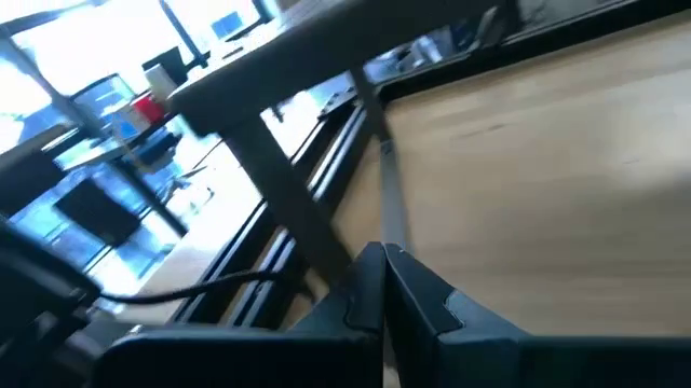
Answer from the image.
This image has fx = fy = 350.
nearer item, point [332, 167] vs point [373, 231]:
point [373, 231]
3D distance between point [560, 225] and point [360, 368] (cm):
16.8
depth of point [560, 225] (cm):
16.8
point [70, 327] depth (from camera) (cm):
11.6
